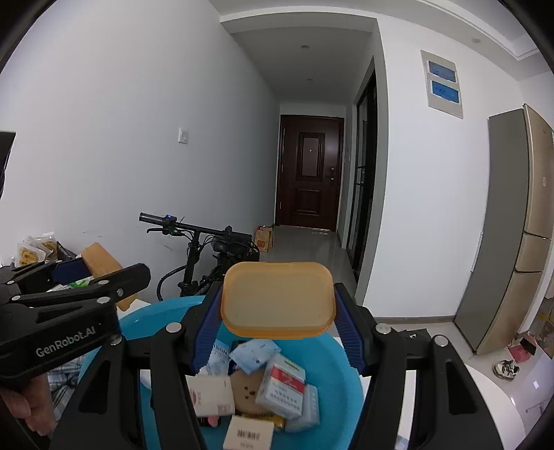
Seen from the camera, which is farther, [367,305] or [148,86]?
[367,305]

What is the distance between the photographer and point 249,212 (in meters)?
2.662

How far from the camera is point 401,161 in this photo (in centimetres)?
113.7

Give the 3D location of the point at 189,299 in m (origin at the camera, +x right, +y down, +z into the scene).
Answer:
(-0.150, 0.118, 0.336)

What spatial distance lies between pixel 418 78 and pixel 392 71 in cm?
20.2

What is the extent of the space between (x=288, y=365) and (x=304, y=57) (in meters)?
2.685

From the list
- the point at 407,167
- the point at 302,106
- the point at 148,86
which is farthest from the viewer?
the point at 302,106

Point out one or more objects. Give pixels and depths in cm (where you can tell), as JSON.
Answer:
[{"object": "flat orange lid", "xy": [277, 299], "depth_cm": 10.1}, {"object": "blue basin", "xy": [332, 357], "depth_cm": 23.9}, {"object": "fridge", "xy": [519, 225]}]

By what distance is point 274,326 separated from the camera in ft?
0.307

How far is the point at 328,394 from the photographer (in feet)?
0.670

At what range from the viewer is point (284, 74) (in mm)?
2351

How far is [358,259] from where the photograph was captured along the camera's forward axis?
2351mm

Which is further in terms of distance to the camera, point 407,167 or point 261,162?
point 261,162

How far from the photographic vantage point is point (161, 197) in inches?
41.70

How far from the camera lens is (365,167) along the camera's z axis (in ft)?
7.120

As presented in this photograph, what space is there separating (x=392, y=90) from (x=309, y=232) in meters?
3.062

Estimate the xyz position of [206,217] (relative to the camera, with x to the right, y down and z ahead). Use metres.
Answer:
(-0.545, -0.107, 1.610)

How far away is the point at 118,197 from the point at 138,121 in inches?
14.79
